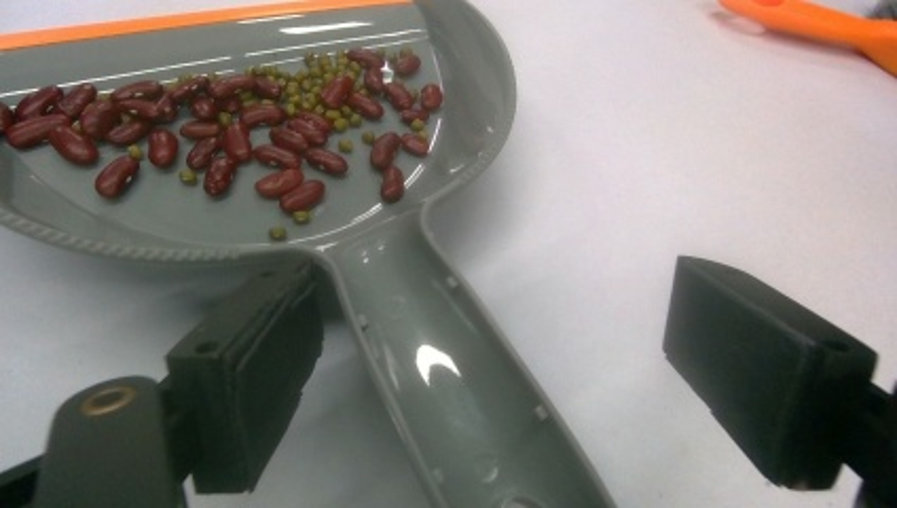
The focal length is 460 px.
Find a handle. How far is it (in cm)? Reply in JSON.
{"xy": [496, 454], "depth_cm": 9.1}
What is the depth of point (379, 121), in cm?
17.8
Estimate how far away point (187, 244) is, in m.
0.140
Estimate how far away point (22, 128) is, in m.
0.145
